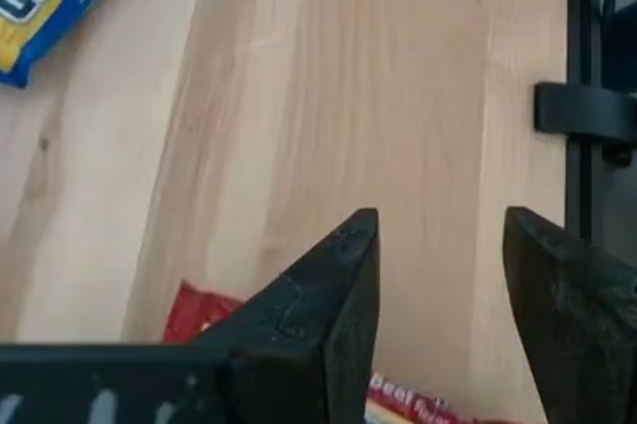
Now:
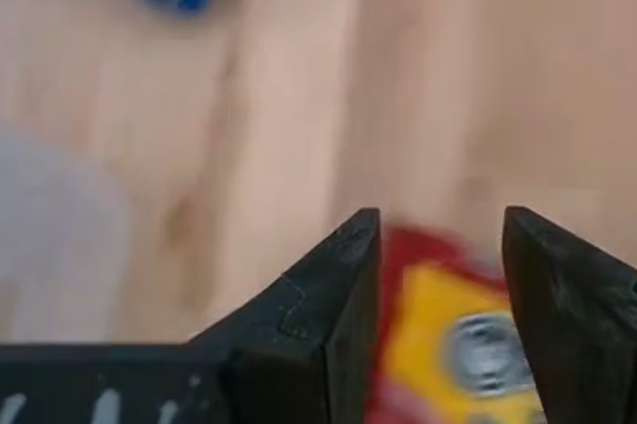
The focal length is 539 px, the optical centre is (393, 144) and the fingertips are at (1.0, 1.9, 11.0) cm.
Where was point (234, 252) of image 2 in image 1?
[38, 313]
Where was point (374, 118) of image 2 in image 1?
[187, 192]
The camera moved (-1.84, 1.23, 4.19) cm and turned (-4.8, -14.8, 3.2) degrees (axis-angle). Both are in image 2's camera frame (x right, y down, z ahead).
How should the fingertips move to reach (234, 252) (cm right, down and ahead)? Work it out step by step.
Same point in image 1: (38, 313)
Lens distortion: small, but the parallax is too slight for a reliable depth
Estimated depth: about 18.9 cm
Right of the camera = (x - centre x) * depth / focal length = (234 - 393) * 18.9 / 539 = -5.6 cm
Down from the camera = (y - centre y) * depth / focal length = (252 - 144) * 18.9 / 539 = 3.8 cm
Offset = (right, down, depth) - fingertips = (-5.6, 3.8, 18.9) - (1.0, 1.9, 11.0) = (-6.6, 1.9, 7.9) cm
Between the fingers? no
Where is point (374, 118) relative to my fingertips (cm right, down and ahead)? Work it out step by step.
Same point in image 1: (187, 192)
Lens distortion: small
Corrected for the turn = (187, 192) rotated by (4.8, 14.8, -3.2) degrees = (337, 152)
Parallax in x = 337 - 374 = -37 px
Pixels from centre = 337 - 393 = -56 px
Depth = (focal length * move right - pixels from centre * move ahead) / parallax = (539 * (-1.84) - (-56) * 4.19) / (-37) = (-991.76 - (-234.64)) / (-37) = -757.12 / (-37) = 20.5 cm
Right of the camera = (x - centre x) * depth / focal length = (374 - 393) * 20.5 / 539 = -0.7 cm
Down from the camera = (y - centre y) * depth / focal length = (118 - 144) * 20.5 / 539 = -1.0 cm
Offset = (right, down, depth) - fingertips = (-0.7, -1.0, 20.5) - (1.0, 1.9, 11.0) = (-1.7, -2.9, 9.5) cm
Between the fingers? no
